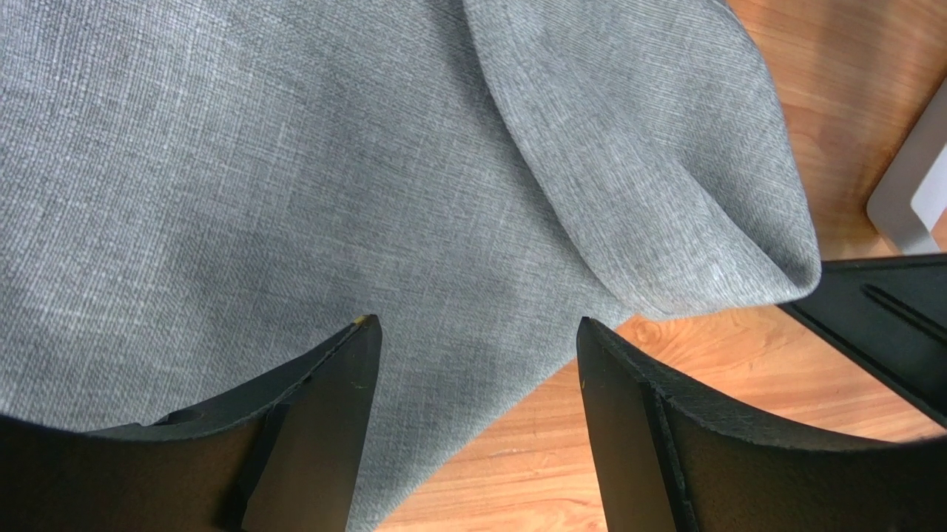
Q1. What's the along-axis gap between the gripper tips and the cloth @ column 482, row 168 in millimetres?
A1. Approx. 50 millimetres.

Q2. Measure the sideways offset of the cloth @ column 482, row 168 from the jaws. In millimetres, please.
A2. From here, 1 millimetre to the right.

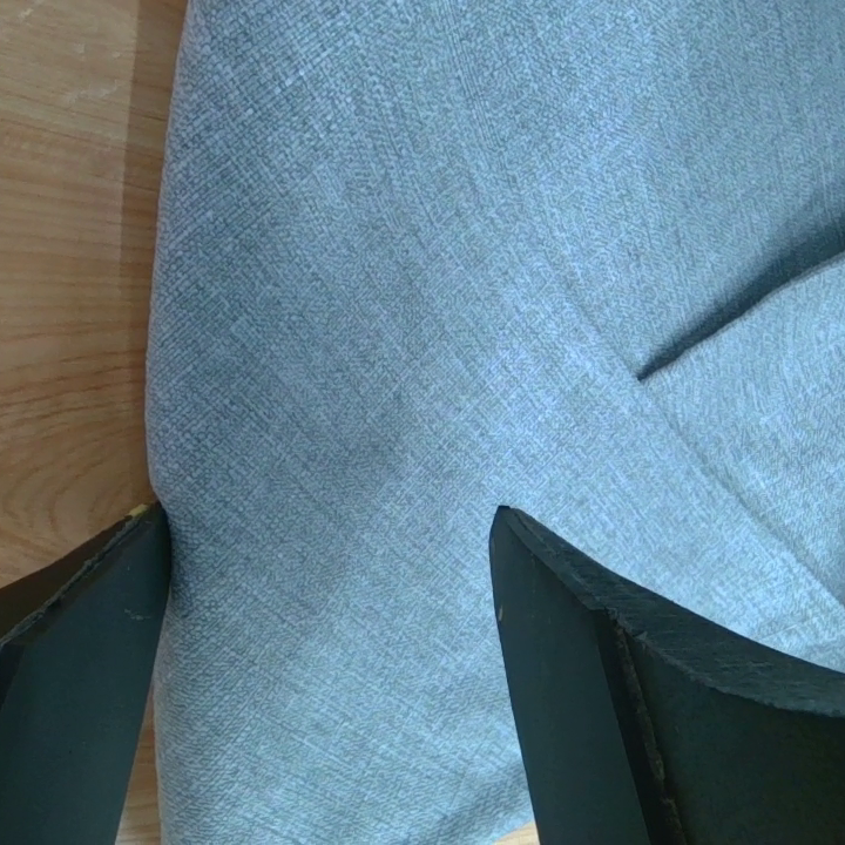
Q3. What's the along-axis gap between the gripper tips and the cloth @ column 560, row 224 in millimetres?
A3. Approx. 66 millimetres.

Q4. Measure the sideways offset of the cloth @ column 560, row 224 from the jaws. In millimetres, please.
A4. From here, 52 millimetres to the right.

